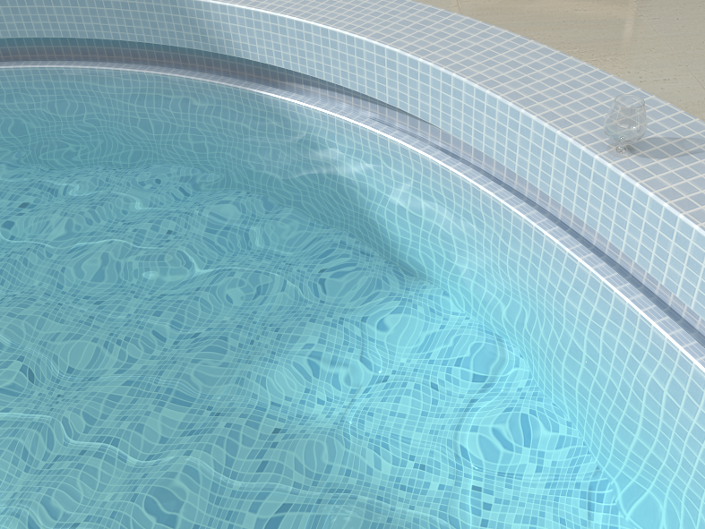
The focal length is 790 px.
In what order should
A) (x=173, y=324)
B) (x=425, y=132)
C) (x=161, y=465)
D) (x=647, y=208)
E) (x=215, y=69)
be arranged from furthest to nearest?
1. (x=215, y=69)
2. (x=425, y=132)
3. (x=173, y=324)
4. (x=647, y=208)
5. (x=161, y=465)

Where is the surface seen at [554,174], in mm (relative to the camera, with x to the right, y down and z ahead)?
(544, -241, 2117)

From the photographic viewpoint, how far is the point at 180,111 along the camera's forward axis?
2949 millimetres

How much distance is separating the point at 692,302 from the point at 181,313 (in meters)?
1.25

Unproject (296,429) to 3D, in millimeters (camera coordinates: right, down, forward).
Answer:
(-122, 363, 1765)

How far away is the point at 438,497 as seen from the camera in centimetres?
161

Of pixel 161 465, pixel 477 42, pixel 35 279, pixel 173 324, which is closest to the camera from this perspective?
pixel 161 465

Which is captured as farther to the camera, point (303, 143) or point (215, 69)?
point (215, 69)

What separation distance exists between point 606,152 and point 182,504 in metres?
1.28

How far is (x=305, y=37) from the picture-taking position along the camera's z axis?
274 cm

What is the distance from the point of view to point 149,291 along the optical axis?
2.16m

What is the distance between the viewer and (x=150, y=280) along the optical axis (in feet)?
7.20

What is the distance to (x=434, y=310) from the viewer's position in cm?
204

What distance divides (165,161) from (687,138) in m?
1.63

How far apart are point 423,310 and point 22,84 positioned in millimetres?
2069

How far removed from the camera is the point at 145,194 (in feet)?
8.29

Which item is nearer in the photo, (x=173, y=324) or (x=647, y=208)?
(x=647, y=208)

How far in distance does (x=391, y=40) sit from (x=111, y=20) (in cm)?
123

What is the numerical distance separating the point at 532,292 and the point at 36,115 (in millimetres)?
1991

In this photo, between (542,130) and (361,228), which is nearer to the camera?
(542,130)

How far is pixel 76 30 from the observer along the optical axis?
3178mm

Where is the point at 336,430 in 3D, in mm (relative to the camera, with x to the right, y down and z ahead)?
(-35, 364, 1756)

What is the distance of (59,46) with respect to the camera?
3.35m
